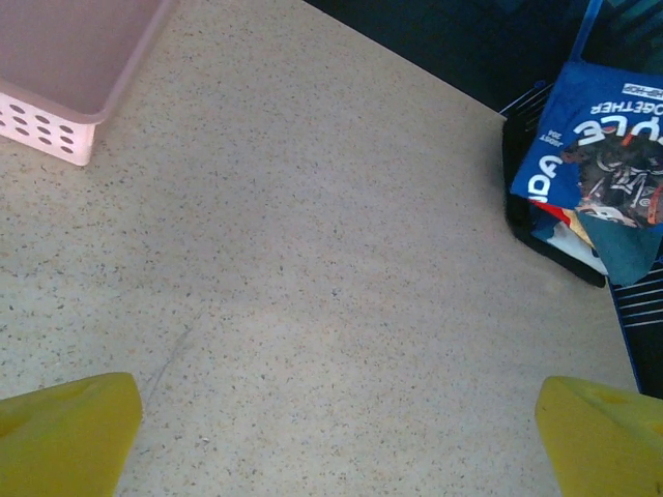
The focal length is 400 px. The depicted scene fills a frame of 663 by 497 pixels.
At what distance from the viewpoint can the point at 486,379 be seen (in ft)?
1.662

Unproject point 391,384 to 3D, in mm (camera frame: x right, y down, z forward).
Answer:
(63, 144, 425)

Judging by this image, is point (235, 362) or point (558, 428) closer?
point (558, 428)

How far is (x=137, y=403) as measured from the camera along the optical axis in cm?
9.5

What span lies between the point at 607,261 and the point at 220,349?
0.609m

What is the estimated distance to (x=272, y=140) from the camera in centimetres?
45.0

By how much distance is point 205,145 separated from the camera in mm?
400

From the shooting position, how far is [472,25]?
60.4 cm

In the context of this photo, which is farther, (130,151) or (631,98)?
(631,98)

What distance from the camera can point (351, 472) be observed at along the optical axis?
368 millimetres

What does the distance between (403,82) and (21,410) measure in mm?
652

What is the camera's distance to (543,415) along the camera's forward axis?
0.300 ft

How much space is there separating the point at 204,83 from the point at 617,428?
17.74 inches

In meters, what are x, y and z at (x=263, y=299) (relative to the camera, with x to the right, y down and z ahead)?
(-0.064, 0.049, 0.379)

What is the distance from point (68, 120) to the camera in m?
0.256

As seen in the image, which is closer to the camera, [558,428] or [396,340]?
[558,428]

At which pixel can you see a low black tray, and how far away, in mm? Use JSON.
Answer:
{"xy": [518, 197], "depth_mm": 663}

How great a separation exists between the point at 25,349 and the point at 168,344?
0.304 ft

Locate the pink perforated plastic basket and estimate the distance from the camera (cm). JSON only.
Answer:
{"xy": [47, 124], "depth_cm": 27.7}
